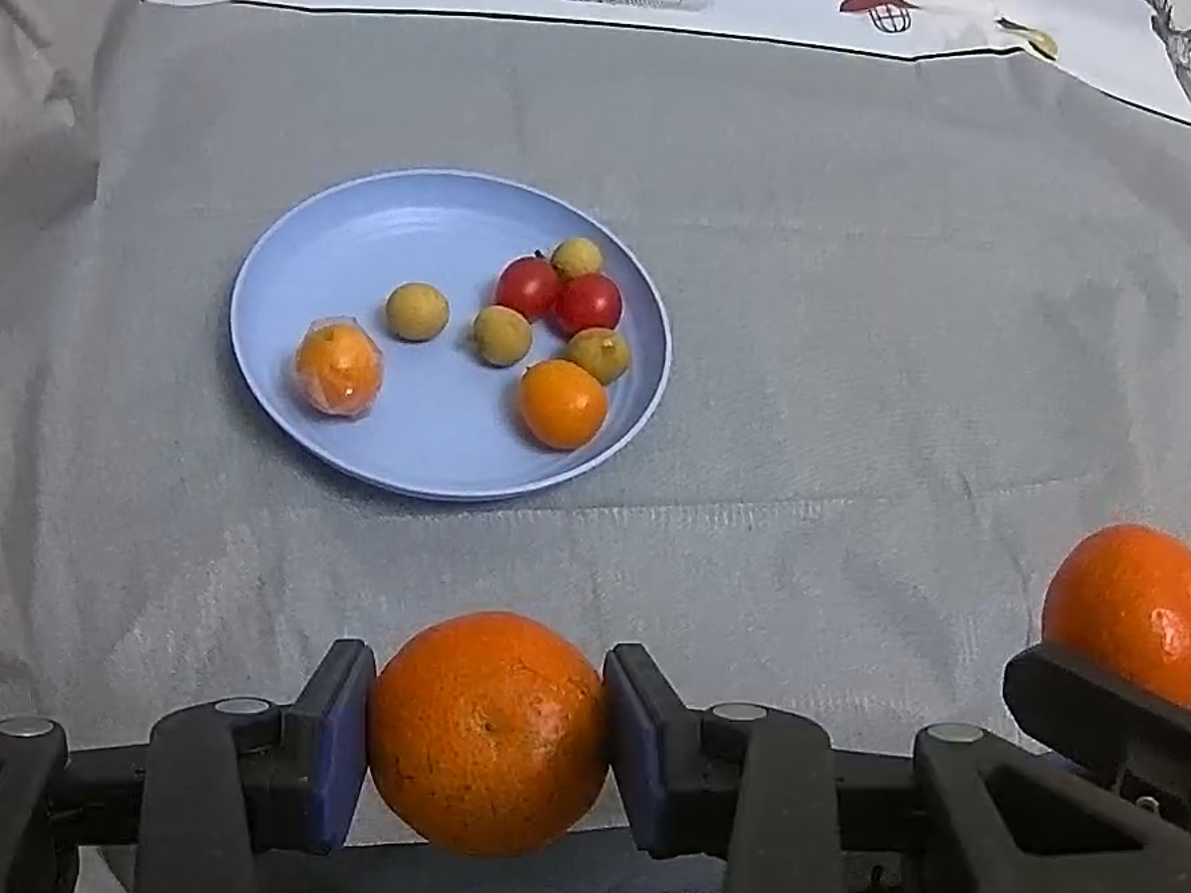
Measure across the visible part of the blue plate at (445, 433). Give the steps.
Real span ~ 19.4 cm
Opposite edges: (231, 335), (669, 335)
Apparent span = 669 - 231 = 438 px
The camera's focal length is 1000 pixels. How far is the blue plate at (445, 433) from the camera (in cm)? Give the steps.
Depth = focal length * real span / apparent span = 1000 * 19.4 / 438 = 44.3 cm
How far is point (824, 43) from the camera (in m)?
0.664
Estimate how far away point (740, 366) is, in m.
0.467
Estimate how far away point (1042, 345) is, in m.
0.498
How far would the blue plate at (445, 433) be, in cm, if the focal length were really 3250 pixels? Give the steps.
Depth = focal length * real span / apparent span = 3250 * 19.4 / 438 = 143.9 cm
